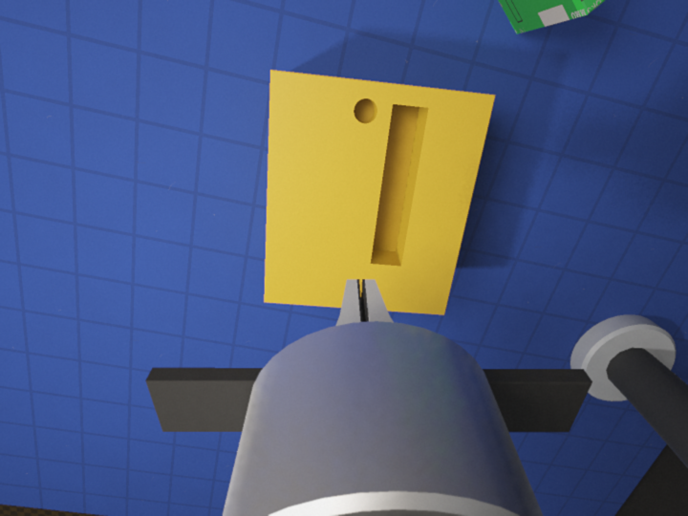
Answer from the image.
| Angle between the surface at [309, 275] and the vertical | 90° |
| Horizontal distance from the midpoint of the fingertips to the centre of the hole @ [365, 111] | 7 cm |
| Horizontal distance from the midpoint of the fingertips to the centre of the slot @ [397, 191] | 4 cm |
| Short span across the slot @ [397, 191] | 2 cm |
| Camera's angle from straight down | 23° |
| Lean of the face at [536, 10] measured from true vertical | 0° |
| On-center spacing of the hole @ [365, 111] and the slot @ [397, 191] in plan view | 5 cm |
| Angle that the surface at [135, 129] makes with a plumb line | 90° |
